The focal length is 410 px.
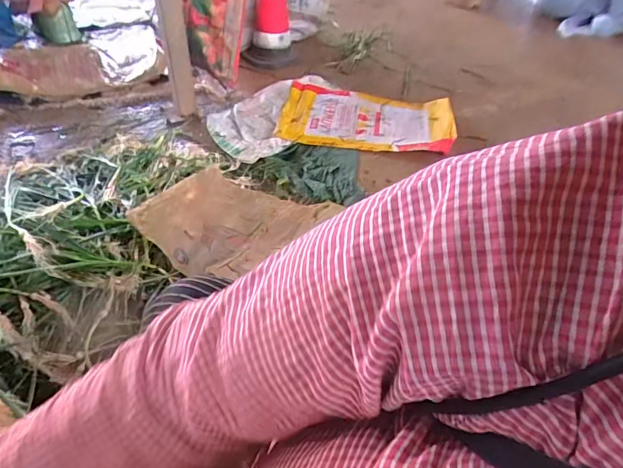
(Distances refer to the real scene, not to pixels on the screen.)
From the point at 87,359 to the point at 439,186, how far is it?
0.856 metres

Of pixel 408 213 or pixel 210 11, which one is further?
pixel 210 11

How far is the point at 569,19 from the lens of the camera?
2164 millimetres

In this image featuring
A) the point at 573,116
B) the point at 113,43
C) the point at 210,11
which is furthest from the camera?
the point at 113,43

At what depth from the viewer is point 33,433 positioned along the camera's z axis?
292 mm

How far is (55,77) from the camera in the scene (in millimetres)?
1731

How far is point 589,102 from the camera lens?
5.473 ft

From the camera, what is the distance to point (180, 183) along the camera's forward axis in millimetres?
1124

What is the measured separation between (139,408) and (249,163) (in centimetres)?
127.6

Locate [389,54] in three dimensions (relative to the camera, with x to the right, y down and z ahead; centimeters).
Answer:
(37.5, -86.5, 196.4)

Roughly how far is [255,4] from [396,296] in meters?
1.849

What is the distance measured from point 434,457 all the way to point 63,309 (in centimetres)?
85.0

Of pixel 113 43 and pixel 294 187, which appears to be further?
pixel 113 43

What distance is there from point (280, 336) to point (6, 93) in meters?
1.897

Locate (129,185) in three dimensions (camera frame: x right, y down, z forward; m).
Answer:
(-0.489, -0.131, 1.096)

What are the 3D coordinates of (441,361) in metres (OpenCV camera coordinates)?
(0.051, 0.050, 0.161)

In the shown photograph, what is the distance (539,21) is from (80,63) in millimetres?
2354

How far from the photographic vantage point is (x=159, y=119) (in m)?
1.665

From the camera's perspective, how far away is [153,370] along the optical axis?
0.284 m

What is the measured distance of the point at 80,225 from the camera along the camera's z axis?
36.44 inches

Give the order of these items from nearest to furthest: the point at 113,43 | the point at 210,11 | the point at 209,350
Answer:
the point at 209,350 < the point at 210,11 < the point at 113,43

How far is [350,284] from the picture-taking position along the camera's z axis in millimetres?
194

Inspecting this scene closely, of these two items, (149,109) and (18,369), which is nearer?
(18,369)
